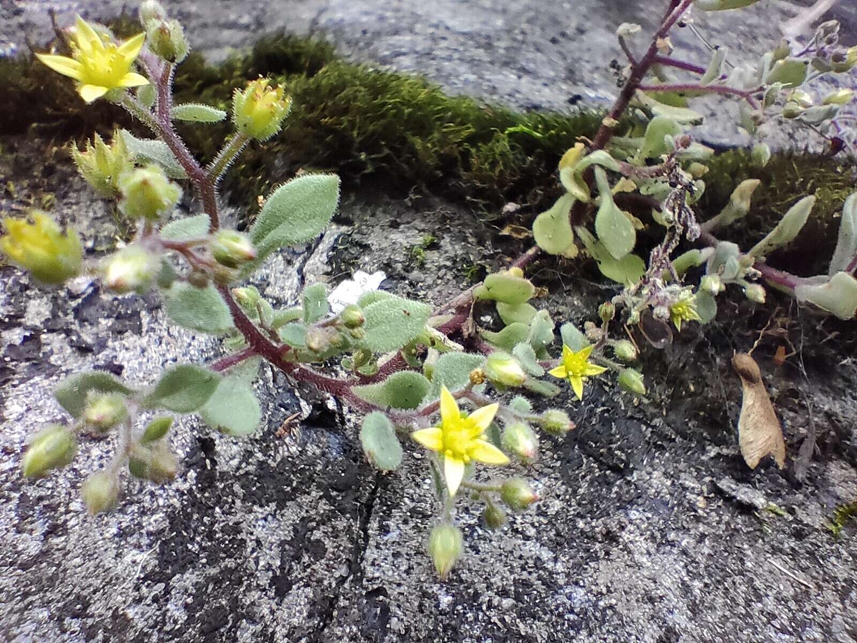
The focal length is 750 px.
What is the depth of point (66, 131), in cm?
11.4
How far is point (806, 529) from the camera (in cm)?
10.3
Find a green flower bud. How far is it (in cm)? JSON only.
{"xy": [103, 164], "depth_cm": 8.6}
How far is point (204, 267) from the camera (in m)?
0.08
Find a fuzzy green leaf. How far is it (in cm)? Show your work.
Pixel: (295, 214)
Opposite edges: (252, 264), (338, 178)
Size in pixels = √((338 − 252)² + (264 − 178)²) = 122 px
Real size ≈ 1.4 cm
Depth = focal length × real size ÷ size in pixels = 750 × 1.4 ÷ 122 = 8.6 cm
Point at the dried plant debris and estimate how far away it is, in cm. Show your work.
Pixel: (757, 417)
Opposite edges: (744, 353), (781, 468)
Size in pixels = √((781 − 744)² + (468 − 353)²) = 121 px
Real size ≈ 1.8 cm
Depth = focal length × real size ÷ size in pixels = 750 × 1.8 ÷ 121 = 11.2 cm
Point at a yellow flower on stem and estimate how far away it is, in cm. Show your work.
Pixel: (98, 62)
Opposite edges: (36, 55), (148, 81)
Size in pixels = √((148 − 36)² + (81 − 55)²) = 115 px
Real size ≈ 1.3 cm
Depth = focal length × real size ÷ size in pixels = 750 × 1.3 ÷ 115 = 8.5 cm
